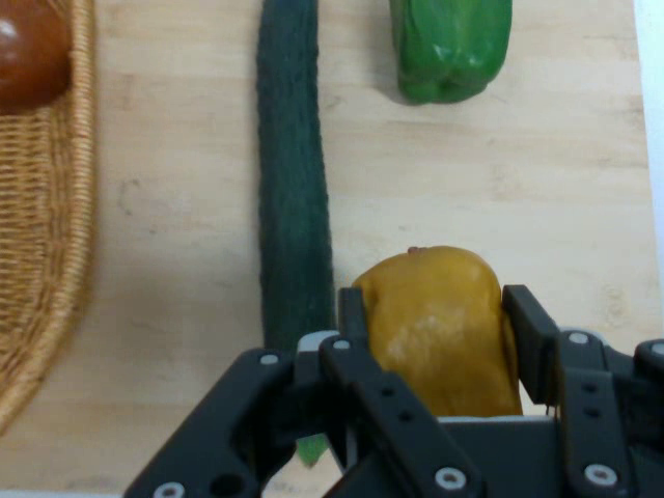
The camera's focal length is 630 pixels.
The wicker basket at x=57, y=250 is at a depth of 34.2 centimetres.
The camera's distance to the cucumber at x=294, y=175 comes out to 33.4 centimetres.
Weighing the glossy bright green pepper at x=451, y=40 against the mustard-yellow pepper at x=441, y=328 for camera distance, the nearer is the mustard-yellow pepper.
